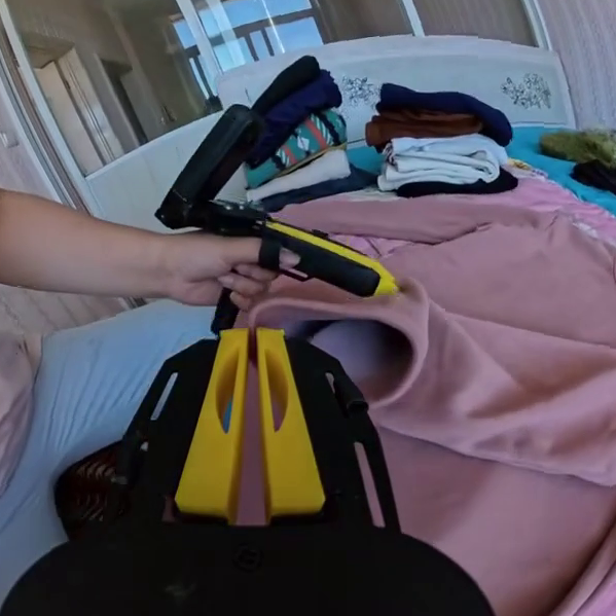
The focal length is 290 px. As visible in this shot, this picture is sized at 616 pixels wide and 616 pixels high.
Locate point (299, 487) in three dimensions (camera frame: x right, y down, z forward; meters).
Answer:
(0.000, 0.042, 0.060)

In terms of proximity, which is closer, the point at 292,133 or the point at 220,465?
the point at 220,465

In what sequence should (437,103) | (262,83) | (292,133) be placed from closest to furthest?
(437,103)
(292,133)
(262,83)

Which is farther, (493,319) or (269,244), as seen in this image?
(493,319)

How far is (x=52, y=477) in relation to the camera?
0.281 metres

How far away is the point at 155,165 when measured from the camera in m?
1.349

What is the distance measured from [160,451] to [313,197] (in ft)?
3.029

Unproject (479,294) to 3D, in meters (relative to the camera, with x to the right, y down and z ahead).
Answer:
(0.253, -0.023, 0.392)

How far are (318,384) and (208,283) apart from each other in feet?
0.638

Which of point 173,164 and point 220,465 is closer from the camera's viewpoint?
point 220,465

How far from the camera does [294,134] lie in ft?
2.618

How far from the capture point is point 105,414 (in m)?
0.358

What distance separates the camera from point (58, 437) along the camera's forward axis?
29.7cm

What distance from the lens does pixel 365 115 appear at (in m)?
1.191

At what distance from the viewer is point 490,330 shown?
0.329 m

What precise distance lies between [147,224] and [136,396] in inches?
57.25

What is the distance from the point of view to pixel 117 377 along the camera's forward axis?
1.262ft

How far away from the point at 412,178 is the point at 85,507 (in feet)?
3.324

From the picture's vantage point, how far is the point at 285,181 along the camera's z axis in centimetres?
88.9

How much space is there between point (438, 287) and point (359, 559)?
0.430 m

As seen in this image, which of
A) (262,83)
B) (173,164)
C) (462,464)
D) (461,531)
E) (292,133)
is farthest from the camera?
(173,164)

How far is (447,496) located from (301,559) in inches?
9.02

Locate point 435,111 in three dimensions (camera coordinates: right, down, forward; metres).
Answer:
(0.331, -0.475, 0.593)
